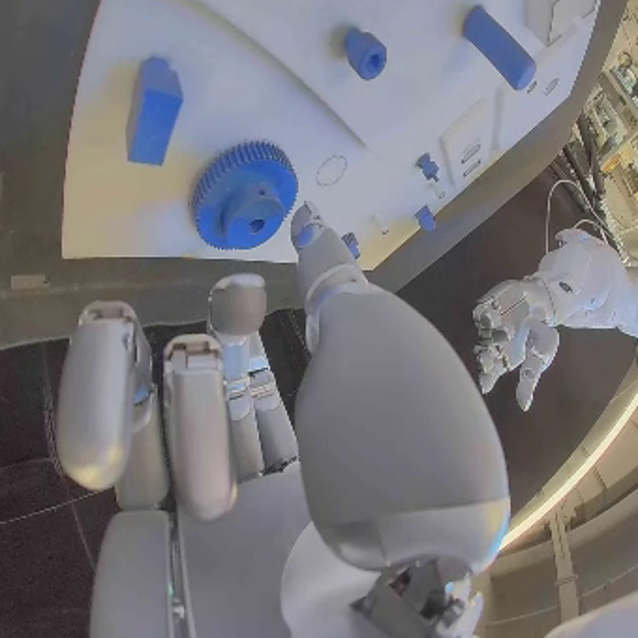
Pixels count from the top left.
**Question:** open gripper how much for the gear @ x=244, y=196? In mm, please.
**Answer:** My estimate is 56 millimetres.

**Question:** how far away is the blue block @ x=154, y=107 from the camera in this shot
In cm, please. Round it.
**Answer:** Roughly 5 centimetres.

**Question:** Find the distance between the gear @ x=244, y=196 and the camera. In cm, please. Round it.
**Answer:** Its depth is about 11 centimetres.

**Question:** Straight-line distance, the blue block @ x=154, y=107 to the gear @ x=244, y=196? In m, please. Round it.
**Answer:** My estimate is 0.06 metres.

